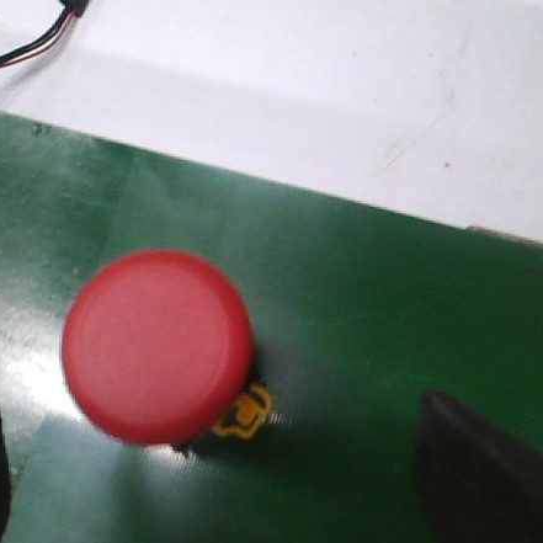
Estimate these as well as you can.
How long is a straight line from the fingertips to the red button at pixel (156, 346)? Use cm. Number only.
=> 2.4
